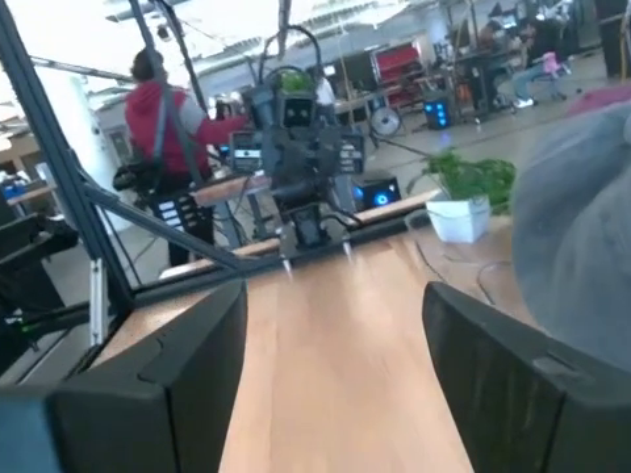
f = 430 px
For a straight-on approach to the grey hat @ [618, 192], shift the end effector 0.12 meters right and 0.01 meters up.
The grey hat @ [618, 192] lies ahead of the gripper tips, along the gripper axis, by 0.08 meters.
